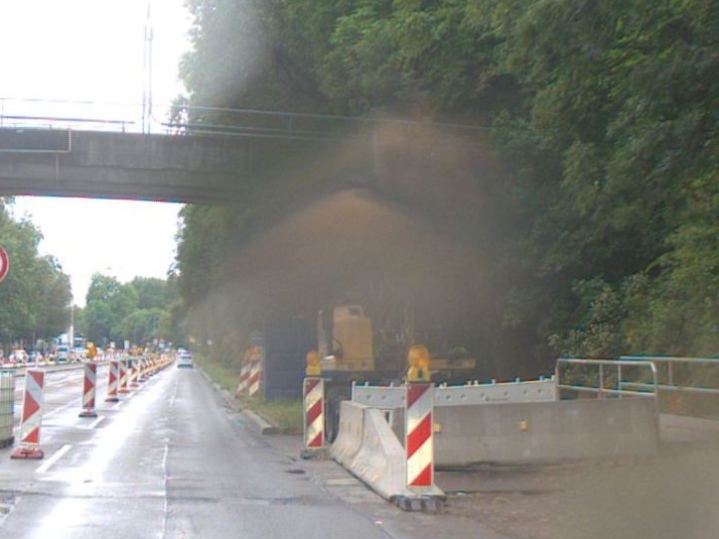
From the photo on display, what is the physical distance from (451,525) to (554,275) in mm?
19396

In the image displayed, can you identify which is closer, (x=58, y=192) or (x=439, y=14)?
(x=58, y=192)

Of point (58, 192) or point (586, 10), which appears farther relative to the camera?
point (58, 192)

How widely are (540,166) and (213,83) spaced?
16221 millimetres

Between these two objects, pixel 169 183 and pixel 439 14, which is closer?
pixel 169 183

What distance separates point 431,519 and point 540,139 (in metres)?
18.6

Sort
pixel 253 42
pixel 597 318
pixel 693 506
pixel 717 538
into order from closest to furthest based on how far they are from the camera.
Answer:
pixel 717 538 → pixel 693 506 → pixel 597 318 → pixel 253 42

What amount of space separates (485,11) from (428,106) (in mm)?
21251

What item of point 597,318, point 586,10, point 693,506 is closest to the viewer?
point 693,506

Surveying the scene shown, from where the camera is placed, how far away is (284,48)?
163 ft

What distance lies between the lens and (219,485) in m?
18.2

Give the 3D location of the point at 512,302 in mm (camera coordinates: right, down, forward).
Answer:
(3020, 634, 32276)

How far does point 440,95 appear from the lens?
38.8m

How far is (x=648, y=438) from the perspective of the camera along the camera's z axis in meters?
21.9

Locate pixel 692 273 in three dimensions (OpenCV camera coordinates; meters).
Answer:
(4.57, 0.06, 22.75)

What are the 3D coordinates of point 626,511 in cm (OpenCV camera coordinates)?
(249, 216, 1524)

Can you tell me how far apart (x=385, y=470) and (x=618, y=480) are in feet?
8.66

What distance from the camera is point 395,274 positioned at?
3058 centimetres

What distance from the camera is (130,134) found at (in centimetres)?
3309

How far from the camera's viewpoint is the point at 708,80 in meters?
19.2

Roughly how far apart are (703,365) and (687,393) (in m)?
0.49

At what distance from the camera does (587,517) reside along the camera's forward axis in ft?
49.7

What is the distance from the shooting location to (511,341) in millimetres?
36952
